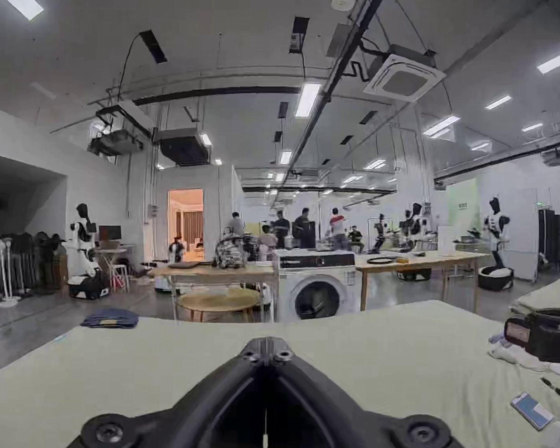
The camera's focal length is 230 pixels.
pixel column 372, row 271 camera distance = 1.68m
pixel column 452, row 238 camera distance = 1.95m
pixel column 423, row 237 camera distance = 4.01m
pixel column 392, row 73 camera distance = 2.64m
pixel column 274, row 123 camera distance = 8.19m
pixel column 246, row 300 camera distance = 1.87m
